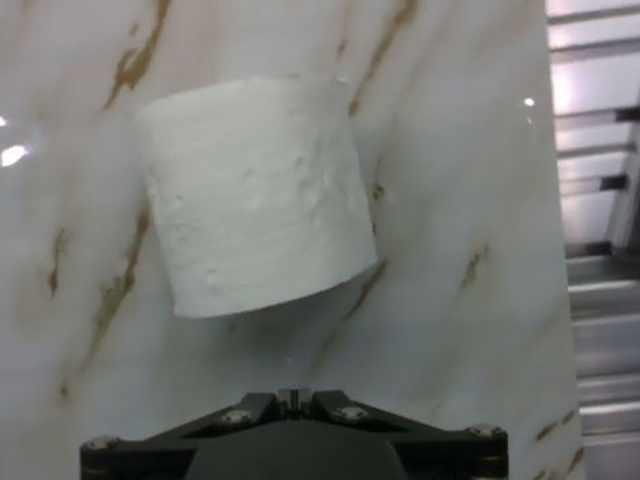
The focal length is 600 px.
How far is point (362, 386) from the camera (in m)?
0.391
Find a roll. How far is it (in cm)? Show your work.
Pixel: (262, 208)
Edges: (237, 82), (277, 302)
Apparent size = √((277 − 237)² + (302 − 82)²) = 224 px
Physical size ≈ 10.4 cm
Depth = focal length × physical size / apparent size = 600 × 10.4 / 224 = 27.9 cm
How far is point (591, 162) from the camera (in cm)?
36.5
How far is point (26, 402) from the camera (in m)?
0.410
